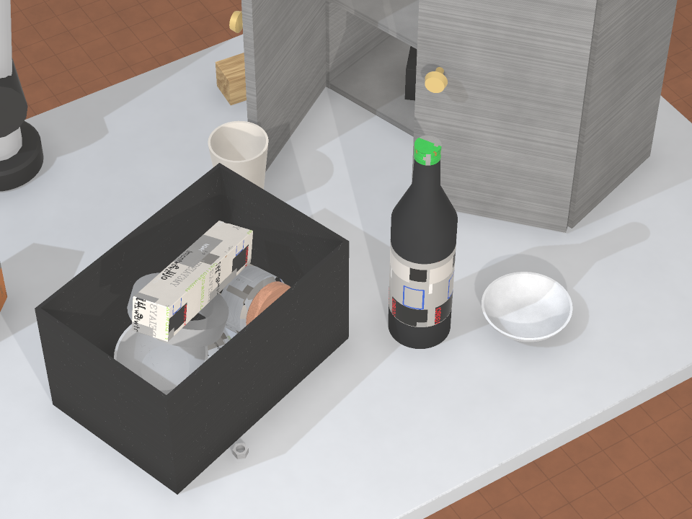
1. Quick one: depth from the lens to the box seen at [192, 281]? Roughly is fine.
2.0 meters
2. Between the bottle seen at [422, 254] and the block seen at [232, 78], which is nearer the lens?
The bottle
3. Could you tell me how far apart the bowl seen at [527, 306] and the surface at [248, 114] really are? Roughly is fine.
0.4 meters
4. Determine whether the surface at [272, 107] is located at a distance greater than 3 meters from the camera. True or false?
False
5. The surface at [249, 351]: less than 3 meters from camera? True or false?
True
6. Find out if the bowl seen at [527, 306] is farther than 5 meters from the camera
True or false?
False
